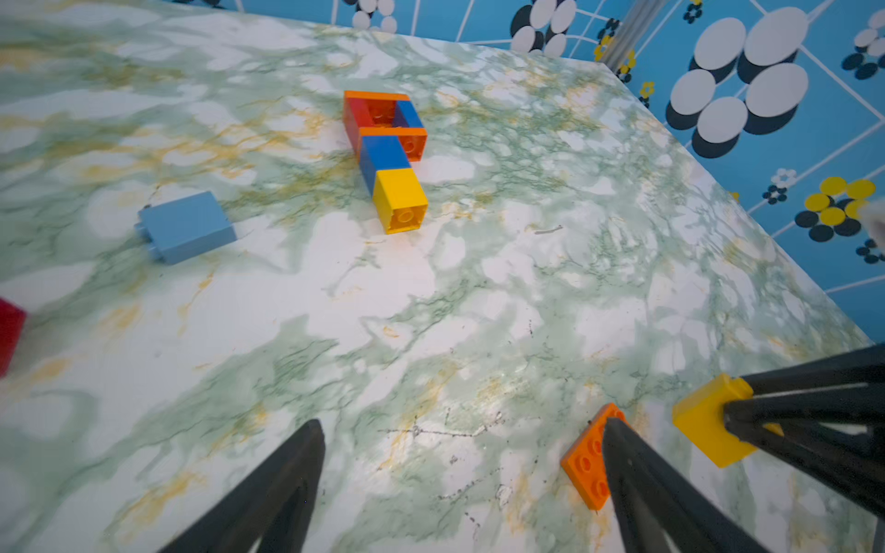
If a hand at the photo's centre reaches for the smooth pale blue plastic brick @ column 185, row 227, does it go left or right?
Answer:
Left
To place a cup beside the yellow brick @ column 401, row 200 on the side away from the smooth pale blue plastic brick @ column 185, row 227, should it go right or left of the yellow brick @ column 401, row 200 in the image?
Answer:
Right
